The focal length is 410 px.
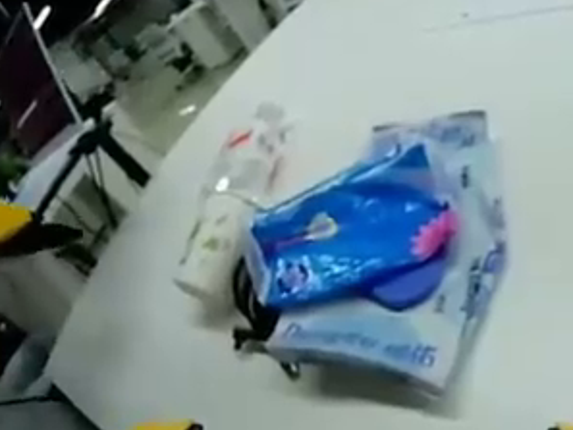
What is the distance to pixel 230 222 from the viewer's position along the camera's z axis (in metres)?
0.33

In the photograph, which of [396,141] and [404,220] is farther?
[396,141]

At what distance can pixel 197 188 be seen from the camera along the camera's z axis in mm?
545

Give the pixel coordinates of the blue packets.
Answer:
(375,241)

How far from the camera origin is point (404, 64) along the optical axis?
0.46 m

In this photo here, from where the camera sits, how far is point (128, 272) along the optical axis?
513mm

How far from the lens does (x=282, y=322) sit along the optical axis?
0.800ft

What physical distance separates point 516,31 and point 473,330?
368 mm

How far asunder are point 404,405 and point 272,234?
0.14 metres

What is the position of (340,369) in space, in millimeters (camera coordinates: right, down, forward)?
(32, 97, 242)

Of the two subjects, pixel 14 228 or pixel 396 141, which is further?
pixel 396 141

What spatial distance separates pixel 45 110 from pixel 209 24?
376.0 cm

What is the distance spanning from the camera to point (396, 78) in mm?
447

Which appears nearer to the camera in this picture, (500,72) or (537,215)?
(537,215)

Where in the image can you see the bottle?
(234, 191)

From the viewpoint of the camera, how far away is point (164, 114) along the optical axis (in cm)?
417.5

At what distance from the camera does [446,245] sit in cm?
23.7

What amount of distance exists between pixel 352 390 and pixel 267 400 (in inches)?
2.55

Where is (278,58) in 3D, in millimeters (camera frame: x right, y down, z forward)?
(-23, -301, 751)
